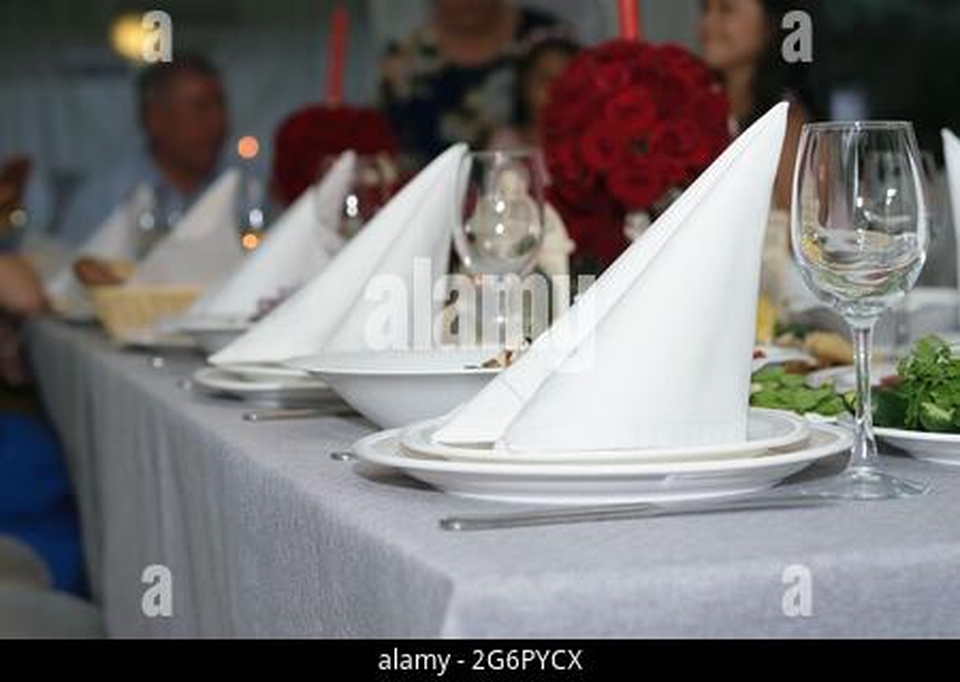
Kindly provide the distance between the wine glass at (862,254) and the silver cutlery at (624,510).
0.21 meters
Is the silver cutlery at (624,510) more distant from the camera than 3 meters?
no
How far does the camera sit from the wine glass at (862,254)?
1.51 meters
The spot at pixel (681,131) and the spot at pixel (720,282): which one is nearer to the camera?
the spot at pixel (720,282)
What's the camera's distance to the white napkin at (649,331)?
1.51 meters
The stacked plate at (611,469) is how far from the camera?
1.45 meters
What depth would a depth sensor at the camera report for the spot at pixel (587,529)?
1.42 meters
depth from camera for the spot at pixel (912,559)
1.37 meters
